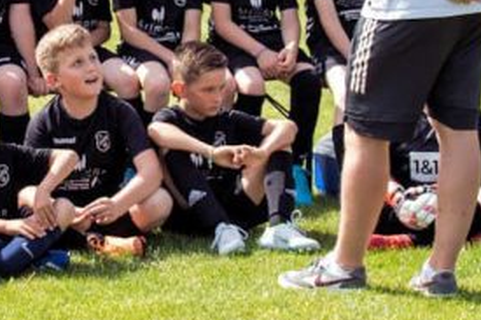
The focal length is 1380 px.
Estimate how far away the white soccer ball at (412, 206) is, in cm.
607.4
